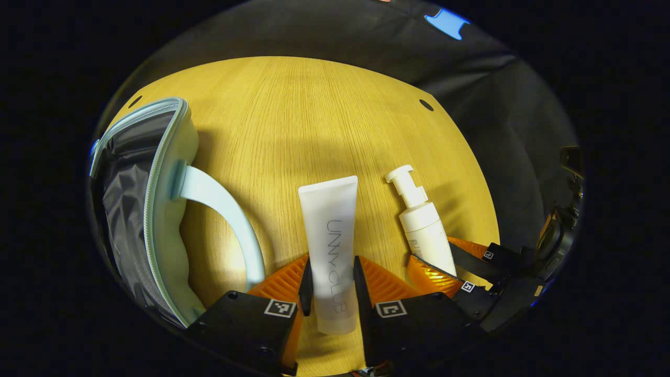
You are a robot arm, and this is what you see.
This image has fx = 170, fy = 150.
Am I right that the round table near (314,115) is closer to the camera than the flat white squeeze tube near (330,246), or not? no
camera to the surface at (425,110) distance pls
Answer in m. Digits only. 0.375
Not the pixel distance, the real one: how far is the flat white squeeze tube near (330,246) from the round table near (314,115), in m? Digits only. 0.198
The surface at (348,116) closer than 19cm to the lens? no
